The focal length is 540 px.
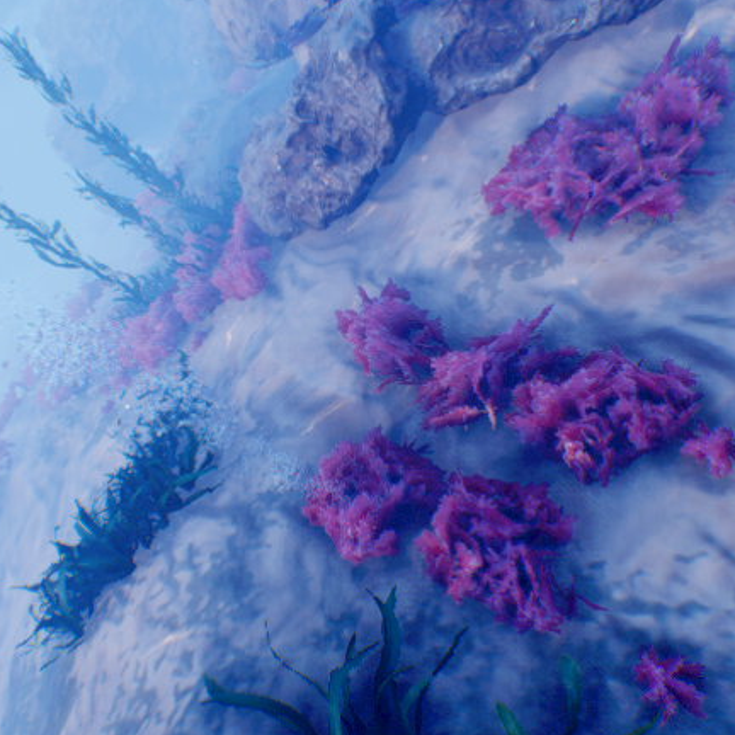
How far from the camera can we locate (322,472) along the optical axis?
5.64 meters

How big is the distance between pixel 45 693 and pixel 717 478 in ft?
30.2

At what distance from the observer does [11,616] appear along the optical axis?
11585 millimetres

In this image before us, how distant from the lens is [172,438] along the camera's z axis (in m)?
8.08

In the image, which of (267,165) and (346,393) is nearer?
(346,393)

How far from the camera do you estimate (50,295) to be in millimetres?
43082

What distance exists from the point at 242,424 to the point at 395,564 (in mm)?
3254

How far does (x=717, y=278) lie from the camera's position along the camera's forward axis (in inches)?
197

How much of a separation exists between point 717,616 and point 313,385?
186 inches

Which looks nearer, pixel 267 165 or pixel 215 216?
pixel 267 165

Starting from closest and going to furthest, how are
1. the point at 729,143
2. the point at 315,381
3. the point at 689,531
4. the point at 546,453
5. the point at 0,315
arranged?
the point at 689,531 < the point at 546,453 < the point at 729,143 < the point at 315,381 < the point at 0,315

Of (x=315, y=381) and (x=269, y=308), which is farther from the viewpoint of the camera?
(x=269, y=308)

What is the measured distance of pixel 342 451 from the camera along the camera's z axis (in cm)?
559

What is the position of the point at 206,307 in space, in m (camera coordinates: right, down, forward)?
(-3.38, -1.28, 11.05)

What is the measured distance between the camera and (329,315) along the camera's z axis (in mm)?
7971

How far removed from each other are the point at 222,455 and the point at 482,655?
4.11 m

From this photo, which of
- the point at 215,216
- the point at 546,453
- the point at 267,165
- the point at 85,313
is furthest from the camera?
the point at 85,313

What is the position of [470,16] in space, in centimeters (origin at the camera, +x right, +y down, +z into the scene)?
(139, -479, 712)

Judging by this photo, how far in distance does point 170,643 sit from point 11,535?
428 inches

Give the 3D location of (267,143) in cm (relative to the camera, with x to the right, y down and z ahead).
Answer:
(-180, -402, 930)

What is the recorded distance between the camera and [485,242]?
22.0ft

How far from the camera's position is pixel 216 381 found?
9.32 m

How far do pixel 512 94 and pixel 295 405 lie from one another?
16.9 feet
